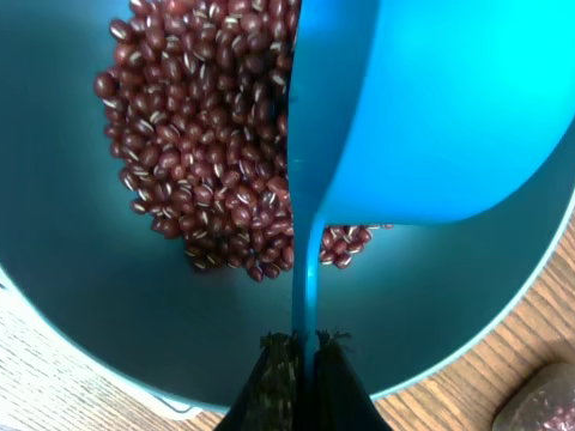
Question: Work out how far the surface at [439, 240] is from the camera's viewpoint.
Answer: about 15.2 cm

Question: In this picture, how far from the camera is the surface at [452, 302]?
Answer: about 13.1 cm

Question: Relative to the surface at [79, 344], how far back does the surface at [219, 70] sit?
Answer: about 4.9 cm

